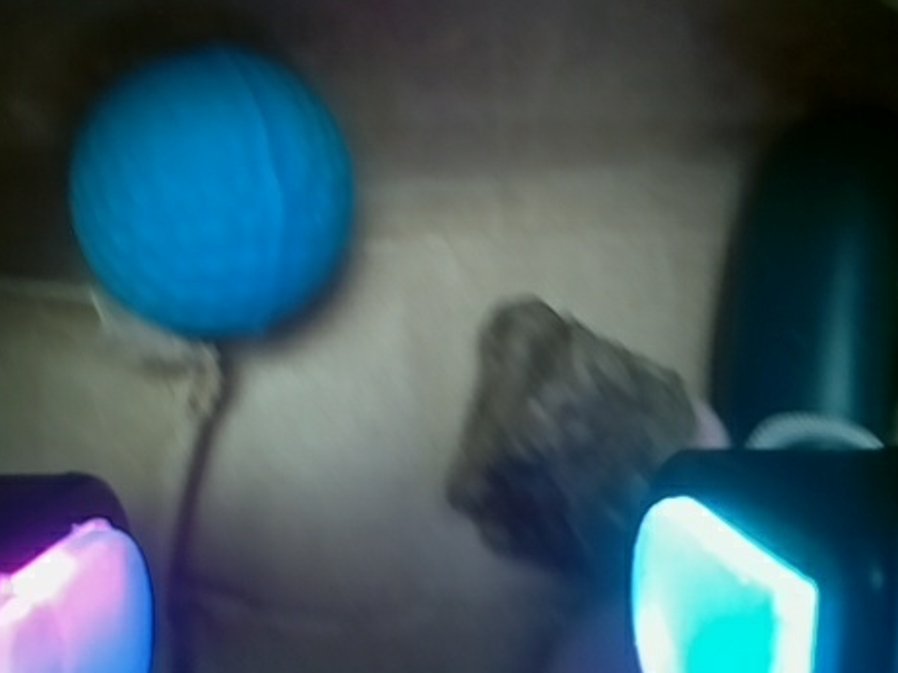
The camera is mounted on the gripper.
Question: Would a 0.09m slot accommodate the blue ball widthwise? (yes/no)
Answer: yes

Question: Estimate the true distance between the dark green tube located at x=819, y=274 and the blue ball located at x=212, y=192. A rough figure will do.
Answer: 0.09m

